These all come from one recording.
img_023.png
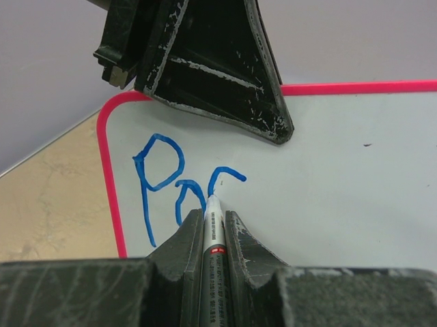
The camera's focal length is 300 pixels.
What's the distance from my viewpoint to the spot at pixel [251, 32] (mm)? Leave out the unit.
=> 137
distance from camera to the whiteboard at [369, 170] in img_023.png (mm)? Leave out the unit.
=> 174
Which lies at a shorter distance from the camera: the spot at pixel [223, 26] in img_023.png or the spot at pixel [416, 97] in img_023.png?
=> spot at pixel [223, 26] in img_023.png
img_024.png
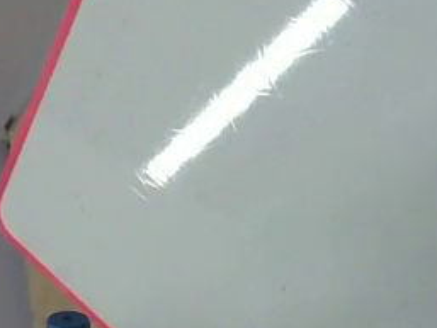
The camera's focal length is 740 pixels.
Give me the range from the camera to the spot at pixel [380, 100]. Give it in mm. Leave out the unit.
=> 359
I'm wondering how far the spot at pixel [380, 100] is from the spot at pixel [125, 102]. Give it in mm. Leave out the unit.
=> 142
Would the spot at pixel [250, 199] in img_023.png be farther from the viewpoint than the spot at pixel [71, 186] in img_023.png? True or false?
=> false
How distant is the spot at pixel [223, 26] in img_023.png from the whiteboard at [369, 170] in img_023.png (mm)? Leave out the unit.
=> 116
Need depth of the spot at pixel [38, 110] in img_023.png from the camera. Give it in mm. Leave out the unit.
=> 607
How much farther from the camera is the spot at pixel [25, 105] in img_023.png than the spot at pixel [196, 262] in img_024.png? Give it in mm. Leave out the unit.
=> 140
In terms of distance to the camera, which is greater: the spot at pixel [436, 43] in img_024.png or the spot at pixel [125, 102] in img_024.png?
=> spot at pixel [125, 102] in img_024.png
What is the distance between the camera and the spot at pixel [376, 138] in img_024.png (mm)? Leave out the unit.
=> 366
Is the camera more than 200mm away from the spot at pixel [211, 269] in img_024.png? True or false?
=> true
